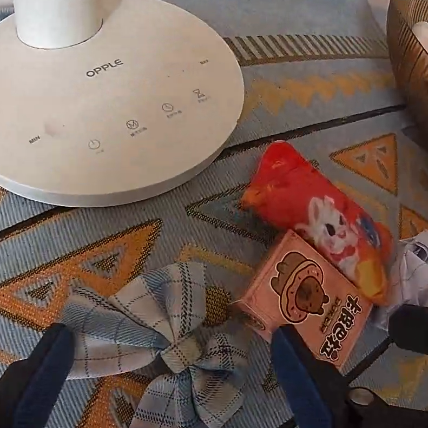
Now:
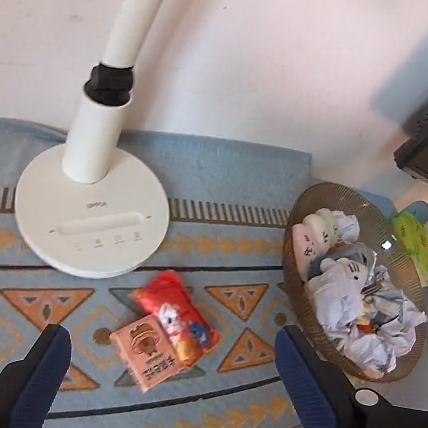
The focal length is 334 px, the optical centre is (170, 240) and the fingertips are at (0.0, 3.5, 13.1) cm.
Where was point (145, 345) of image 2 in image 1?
[306, 296]
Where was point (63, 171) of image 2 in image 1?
[23, 41]
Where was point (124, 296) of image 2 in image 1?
[219, 213]
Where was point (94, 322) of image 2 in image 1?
[185, 287]
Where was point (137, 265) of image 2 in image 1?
[219, 149]
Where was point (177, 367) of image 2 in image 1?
[365, 310]
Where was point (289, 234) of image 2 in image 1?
[407, 54]
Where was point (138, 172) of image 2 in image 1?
[155, 8]
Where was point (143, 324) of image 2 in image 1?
[287, 256]
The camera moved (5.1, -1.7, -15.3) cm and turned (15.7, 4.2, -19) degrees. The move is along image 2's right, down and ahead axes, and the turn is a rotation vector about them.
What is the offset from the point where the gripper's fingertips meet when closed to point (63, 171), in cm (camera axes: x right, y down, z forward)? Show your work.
Match in image 1: (23, 41)
Lens distortion: too large to triangulate
Depth: about 32.4 cm
Right of the camera: about -10.9 cm
Down from the camera: about -7.1 cm
Offset = (right, down, depth) - fingertips = (-10.9, -7.1, 32.4) - (0.0, 3.5, 13.1) = (-10.9, -10.6, 19.3) cm
Between the fingers? no
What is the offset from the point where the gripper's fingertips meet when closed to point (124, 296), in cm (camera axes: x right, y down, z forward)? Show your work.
Match in image 1: (219, 213)
Lens distortion: small
Corrected for the turn = (219, 213) rotated by (-15.7, -4.2, 19) degrees = (186, 317)
Shift in x = 186 - 124 = 62 px
Pixels from centre = 186 - 170 = 16 px
Depth = (focal length * move right - pixels from centre * move ahead) / shift = (334 * 5.1 - 16 * (-15.3)) / 62 = (1703.4 - (-244.8)) / 62 = 1948.2 / 62 = 31.4 cm
Right of the camera = (x - centre x) * depth / focal length = (124 - 170) * 31.4 / 334 = -4.3 cm
Down from the camera = (y - centre y) * depth / focal length = (296 - 240) * 31.4 / 334 = 5.3 cm
Offset = (right, down, depth) - fingertips = (-4.3, 5.3, 31.4) - (0.0, 3.5, 13.1) = (-4.3, 1.8, 18.3) cm
Between the fingers? no
